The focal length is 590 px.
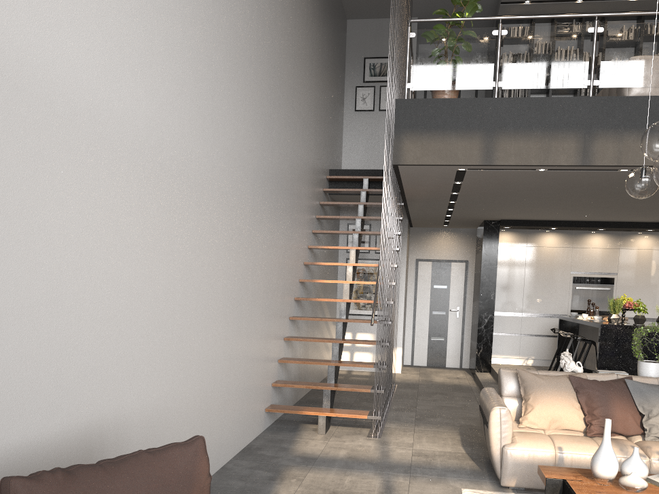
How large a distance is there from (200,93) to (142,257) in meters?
1.39

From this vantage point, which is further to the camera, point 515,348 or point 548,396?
point 515,348

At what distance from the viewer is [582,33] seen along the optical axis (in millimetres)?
5690

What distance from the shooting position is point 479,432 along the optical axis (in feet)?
19.8

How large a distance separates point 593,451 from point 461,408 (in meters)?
3.20

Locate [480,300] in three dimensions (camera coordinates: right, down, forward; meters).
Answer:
(2.52, 0.90, 9.85)

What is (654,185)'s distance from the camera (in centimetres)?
354

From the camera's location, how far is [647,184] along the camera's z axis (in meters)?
3.54

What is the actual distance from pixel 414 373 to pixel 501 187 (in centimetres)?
445

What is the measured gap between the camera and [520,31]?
5.78 meters

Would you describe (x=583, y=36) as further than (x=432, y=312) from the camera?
No

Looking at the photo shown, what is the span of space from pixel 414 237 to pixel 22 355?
9.62m

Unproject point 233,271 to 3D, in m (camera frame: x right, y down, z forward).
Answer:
(-0.78, 0.21, 4.87)

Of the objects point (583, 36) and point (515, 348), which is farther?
point (515, 348)

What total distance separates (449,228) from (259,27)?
6681 millimetres

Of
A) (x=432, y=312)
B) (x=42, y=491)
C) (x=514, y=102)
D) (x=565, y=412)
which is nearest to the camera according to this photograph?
(x=42, y=491)

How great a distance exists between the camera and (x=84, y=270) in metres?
2.76

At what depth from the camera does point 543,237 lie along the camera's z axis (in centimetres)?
1008

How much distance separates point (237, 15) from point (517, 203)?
15.0 ft

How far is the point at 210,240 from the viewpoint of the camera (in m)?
4.37

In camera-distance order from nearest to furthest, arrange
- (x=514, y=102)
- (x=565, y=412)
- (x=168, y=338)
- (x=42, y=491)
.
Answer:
1. (x=42, y=491)
2. (x=168, y=338)
3. (x=565, y=412)
4. (x=514, y=102)

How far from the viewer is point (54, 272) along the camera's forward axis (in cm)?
254

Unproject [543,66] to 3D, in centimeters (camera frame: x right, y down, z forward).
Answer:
(195, -162, 573)
